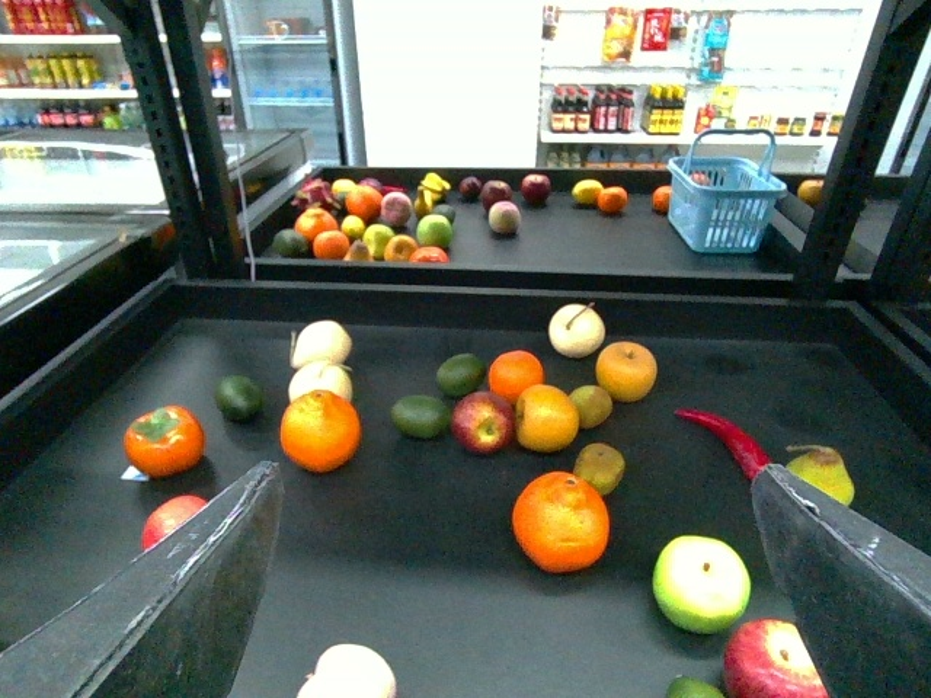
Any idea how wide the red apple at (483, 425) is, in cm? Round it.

~8 centimeters.

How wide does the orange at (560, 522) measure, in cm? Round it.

~10 centimeters.

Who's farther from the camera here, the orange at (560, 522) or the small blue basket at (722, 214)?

The small blue basket.

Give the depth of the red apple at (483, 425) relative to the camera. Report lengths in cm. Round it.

~72 centimeters.

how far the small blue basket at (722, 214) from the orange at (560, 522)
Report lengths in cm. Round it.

~111 centimeters.

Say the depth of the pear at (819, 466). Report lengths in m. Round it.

~0.64 meters.

